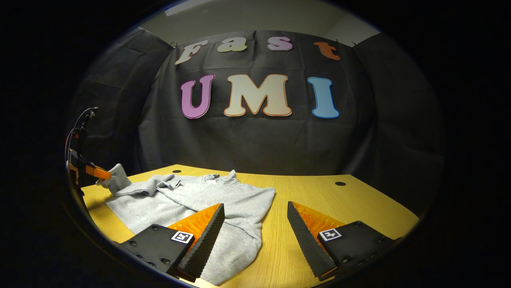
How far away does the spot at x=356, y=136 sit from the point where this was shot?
About 0.610 m
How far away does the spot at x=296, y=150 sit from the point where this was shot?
About 0.645 m
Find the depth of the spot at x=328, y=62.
About 0.579 m
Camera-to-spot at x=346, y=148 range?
About 0.616 m
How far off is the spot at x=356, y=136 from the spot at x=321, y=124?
About 0.271 m
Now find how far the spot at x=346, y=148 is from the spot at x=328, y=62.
About 0.664 m
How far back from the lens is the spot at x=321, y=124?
About 0.617 m
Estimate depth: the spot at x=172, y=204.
About 0.275 m
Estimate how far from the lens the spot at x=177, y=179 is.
About 0.498 m
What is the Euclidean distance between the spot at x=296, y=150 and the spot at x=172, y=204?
About 0.608 m
